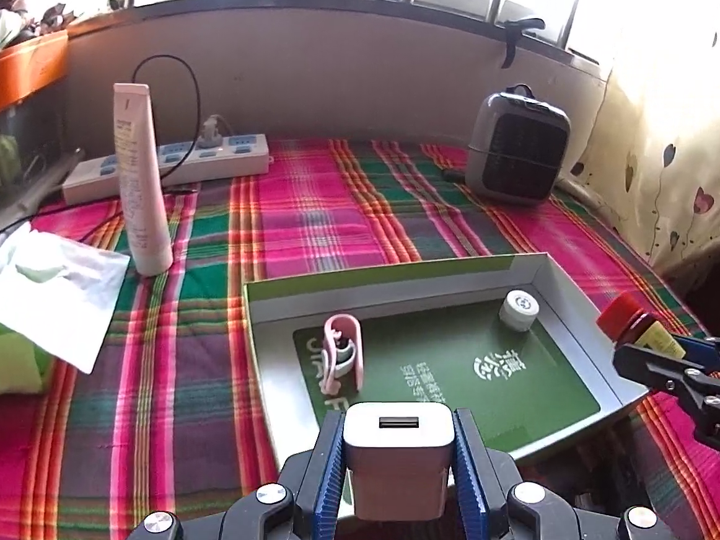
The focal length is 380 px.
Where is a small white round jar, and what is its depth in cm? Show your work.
Pixel: (518, 310)
Edges: (508, 327), (529, 294)
Size in pixels = sqrt((529 - 508)^2 + (327 - 294)^2) = 39 px
Actual size ≈ 3.0 cm
Depth = focal length * actual size / size in pixels = 380 * 3.0 / 39 = 29.2 cm
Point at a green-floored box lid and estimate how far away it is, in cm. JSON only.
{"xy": [577, 297], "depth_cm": 27.8}
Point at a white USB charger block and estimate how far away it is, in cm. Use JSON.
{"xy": [399, 462], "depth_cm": 10.5}
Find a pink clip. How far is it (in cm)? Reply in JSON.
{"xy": [341, 350], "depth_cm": 21.9}
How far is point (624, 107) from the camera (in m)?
0.51
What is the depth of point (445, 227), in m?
0.37
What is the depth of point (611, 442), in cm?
22.1
